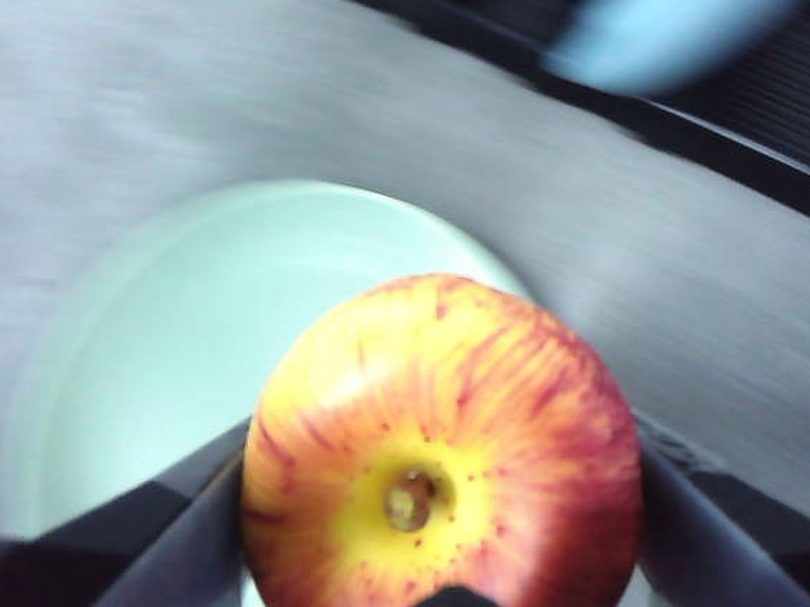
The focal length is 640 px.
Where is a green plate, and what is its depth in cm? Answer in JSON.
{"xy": [180, 344], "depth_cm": 27.5}
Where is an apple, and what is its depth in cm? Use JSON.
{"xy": [442, 457], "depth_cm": 9.0}
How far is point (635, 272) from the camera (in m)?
0.262
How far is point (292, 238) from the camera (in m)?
0.288
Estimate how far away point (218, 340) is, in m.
0.274
